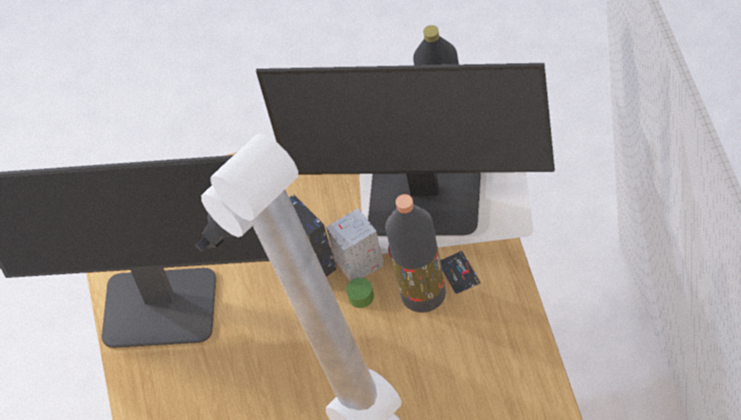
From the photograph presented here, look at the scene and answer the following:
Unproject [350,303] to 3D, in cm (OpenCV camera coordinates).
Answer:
(-3.8, 18.0, 373.1)

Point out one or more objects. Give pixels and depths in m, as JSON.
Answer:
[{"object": "cylinder", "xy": [360, 292], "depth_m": 3.713}, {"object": "box", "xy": [355, 245], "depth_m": 3.674}]

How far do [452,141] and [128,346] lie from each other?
0.741 metres

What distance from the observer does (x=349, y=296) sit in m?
3.712

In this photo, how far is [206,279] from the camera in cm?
380.3

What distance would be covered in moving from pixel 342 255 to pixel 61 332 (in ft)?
4.014

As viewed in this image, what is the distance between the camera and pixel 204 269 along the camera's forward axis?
12.524 ft

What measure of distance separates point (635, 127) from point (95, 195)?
45.47 inches

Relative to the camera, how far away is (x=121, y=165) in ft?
11.138

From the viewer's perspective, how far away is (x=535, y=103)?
355.4cm

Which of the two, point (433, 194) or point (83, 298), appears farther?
point (83, 298)

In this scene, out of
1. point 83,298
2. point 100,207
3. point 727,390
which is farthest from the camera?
point 83,298

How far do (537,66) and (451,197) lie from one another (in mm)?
461

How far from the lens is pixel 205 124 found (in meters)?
4.982

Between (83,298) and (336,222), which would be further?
(83,298)

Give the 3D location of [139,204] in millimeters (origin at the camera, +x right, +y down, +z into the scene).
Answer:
(-418, -10, 3490)

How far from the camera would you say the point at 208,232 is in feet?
10.816

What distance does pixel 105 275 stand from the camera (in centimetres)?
385.5
